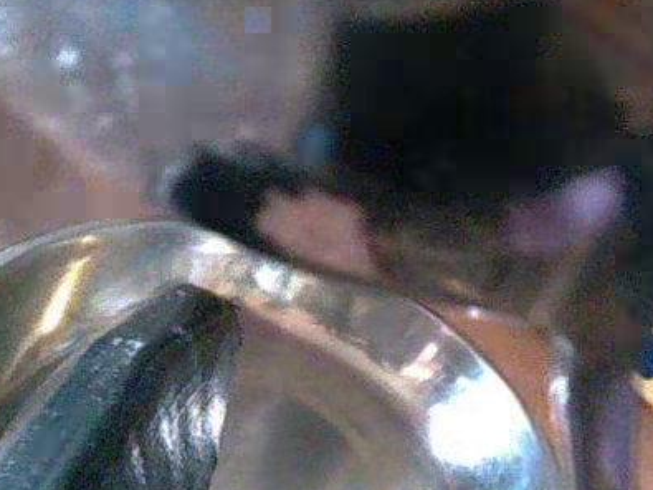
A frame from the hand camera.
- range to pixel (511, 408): 8.3 inches
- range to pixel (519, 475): 7.7 inches
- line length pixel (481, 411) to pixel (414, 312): 1.7 inches
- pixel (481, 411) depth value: 8.5 inches
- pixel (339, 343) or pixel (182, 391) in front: Pixel (182, 391)
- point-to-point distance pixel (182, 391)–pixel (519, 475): 5.9 inches
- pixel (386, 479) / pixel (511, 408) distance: 1.9 inches
